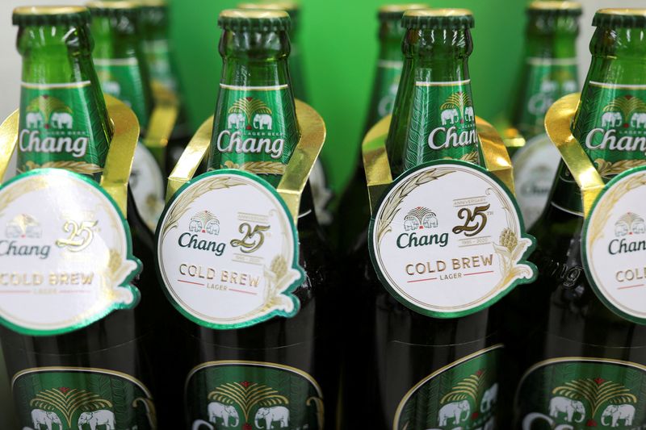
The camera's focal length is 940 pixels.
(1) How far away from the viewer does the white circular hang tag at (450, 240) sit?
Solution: Roughly 404 mm.
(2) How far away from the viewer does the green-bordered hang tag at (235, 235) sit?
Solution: Roughly 397 mm.
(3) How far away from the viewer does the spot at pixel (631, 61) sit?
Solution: Roughly 409 mm.
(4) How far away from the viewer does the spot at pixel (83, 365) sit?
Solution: Roughly 407 mm.
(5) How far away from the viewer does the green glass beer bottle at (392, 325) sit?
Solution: Roughly 423 mm.
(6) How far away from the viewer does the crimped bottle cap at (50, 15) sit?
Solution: Roughly 396 mm.
